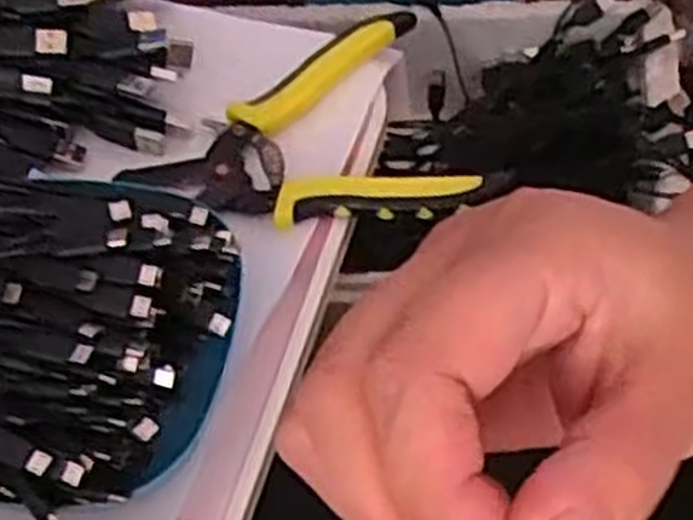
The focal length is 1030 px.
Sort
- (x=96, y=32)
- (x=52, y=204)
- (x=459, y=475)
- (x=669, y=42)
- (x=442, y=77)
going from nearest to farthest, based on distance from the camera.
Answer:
(x=459, y=475), (x=52, y=204), (x=96, y=32), (x=669, y=42), (x=442, y=77)

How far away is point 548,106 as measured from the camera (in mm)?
755

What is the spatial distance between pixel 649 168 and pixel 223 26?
322 millimetres

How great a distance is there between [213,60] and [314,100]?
0.059 m

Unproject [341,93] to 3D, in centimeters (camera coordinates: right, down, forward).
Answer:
(-0.2, -7.8, 49.1)

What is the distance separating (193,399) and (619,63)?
51.3 centimetres

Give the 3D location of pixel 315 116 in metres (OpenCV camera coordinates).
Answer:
(-0.014, -0.066, 0.482)

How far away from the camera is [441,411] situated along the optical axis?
176 mm

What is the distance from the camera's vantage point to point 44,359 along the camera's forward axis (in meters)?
0.344

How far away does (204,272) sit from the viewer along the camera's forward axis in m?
0.388

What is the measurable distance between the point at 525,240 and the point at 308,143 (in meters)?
0.293

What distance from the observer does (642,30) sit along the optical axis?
0.770m

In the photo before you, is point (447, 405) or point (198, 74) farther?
point (198, 74)

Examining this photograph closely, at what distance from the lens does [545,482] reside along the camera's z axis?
18.1 centimetres

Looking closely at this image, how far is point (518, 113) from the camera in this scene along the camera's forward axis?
0.752 metres

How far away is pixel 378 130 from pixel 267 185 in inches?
2.56

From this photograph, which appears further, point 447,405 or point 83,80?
point 83,80

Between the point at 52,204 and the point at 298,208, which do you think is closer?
the point at 52,204

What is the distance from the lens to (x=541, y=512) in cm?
17.5

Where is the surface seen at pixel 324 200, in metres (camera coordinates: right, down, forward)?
(-0.009, -0.026, 0.448)

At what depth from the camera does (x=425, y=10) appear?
0.808m

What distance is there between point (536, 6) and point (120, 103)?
436mm

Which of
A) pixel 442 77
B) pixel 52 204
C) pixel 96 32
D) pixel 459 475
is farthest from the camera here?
pixel 442 77
